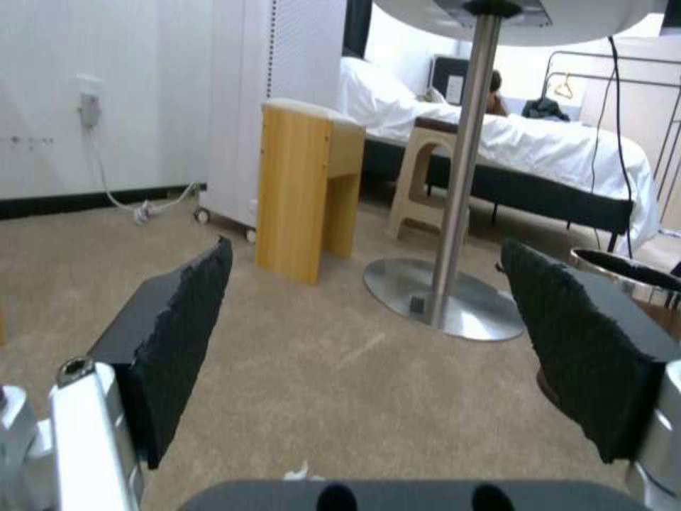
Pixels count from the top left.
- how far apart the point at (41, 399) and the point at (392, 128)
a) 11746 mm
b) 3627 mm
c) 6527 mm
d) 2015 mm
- d)
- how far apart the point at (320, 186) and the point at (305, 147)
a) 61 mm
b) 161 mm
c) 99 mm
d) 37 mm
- c)
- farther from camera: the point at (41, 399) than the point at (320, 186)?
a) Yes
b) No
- b)
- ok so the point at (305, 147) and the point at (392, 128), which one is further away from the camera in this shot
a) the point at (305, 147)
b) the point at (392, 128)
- b)
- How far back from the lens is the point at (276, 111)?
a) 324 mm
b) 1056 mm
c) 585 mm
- b)
